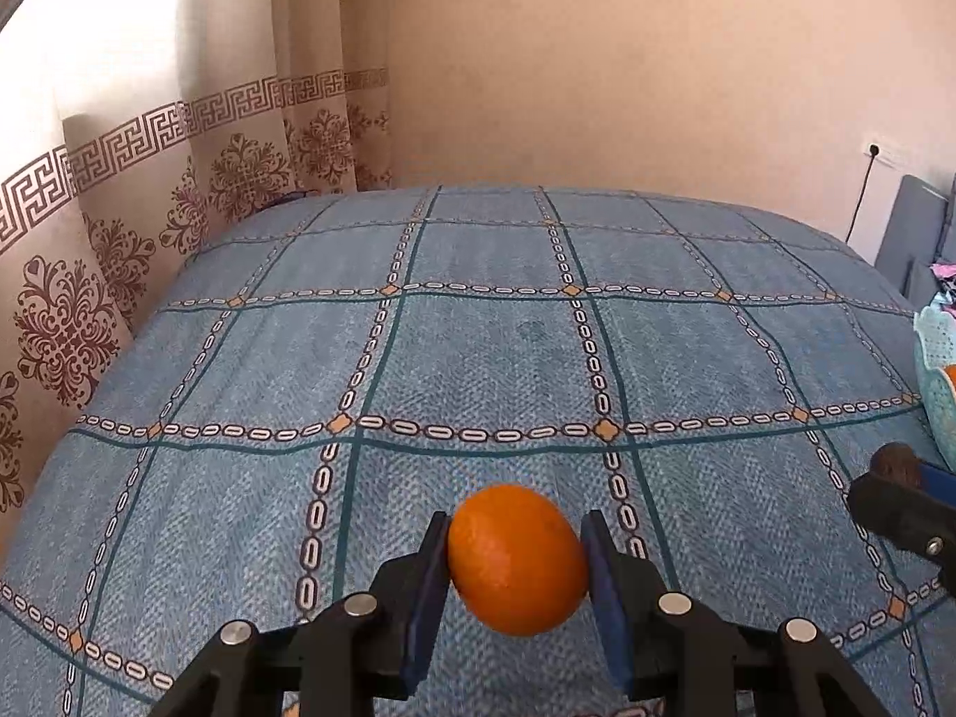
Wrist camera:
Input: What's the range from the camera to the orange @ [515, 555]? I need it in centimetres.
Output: about 9.6 centimetres
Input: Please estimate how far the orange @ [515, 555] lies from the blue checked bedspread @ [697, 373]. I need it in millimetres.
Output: about 186 millimetres
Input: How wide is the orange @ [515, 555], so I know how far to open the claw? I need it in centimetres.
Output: about 3.3 centimetres
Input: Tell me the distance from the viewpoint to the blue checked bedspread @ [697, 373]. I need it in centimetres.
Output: about 23.7 centimetres
